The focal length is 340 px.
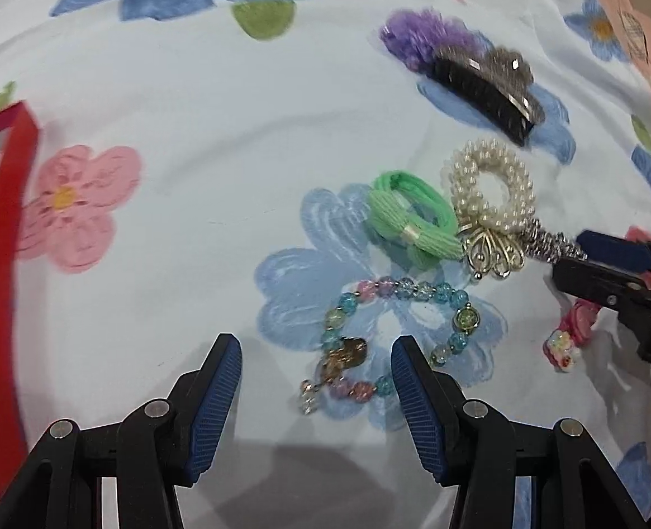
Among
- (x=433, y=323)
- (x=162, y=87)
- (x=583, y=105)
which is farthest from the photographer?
(x=583, y=105)

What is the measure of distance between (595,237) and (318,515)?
215 millimetres

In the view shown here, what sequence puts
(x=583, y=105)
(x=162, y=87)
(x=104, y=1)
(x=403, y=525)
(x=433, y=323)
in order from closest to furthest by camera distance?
(x=403, y=525) → (x=433, y=323) → (x=162, y=87) → (x=104, y=1) → (x=583, y=105)

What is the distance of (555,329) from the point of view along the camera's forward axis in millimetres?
149

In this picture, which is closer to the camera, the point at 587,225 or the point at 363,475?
the point at 363,475

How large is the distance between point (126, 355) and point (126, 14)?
0.870ft

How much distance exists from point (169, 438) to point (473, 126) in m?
0.223

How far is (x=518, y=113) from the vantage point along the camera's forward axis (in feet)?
0.623

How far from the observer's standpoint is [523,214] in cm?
16.9

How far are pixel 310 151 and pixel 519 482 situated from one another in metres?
0.195

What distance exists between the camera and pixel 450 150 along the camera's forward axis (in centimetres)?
17.9

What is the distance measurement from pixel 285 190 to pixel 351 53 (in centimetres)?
13.3

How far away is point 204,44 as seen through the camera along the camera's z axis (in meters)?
0.186

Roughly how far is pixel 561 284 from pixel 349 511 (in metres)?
0.149

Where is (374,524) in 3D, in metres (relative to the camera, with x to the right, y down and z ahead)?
(0.019, 0.099, 0.103)

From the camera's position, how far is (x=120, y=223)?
5.35 inches

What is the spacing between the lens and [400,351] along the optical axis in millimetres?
108

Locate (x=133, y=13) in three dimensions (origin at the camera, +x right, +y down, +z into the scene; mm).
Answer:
(-156, -204, 192)

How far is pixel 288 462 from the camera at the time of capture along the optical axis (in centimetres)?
11.0

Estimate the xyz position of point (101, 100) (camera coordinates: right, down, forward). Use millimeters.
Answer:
(-136, -99, 160)

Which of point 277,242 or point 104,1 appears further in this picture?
point 104,1

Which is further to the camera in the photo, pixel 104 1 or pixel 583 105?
pixel 583 105

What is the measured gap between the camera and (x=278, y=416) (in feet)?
0.384
